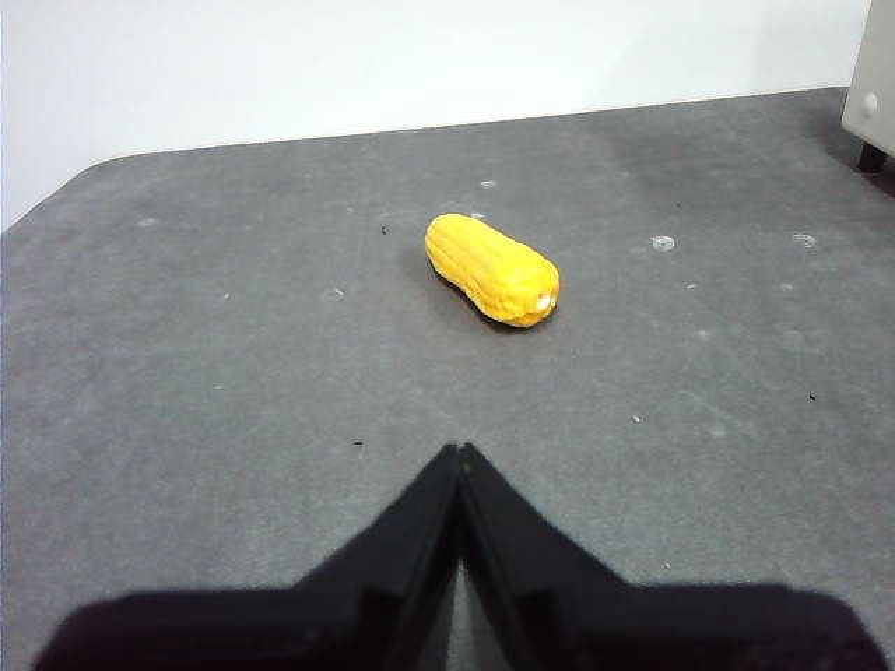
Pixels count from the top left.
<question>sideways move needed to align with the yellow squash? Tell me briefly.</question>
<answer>2.8 centimeters right, roughly.</answer>
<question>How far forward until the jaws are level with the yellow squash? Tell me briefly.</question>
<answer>About 23.3 centimeters.</answer>
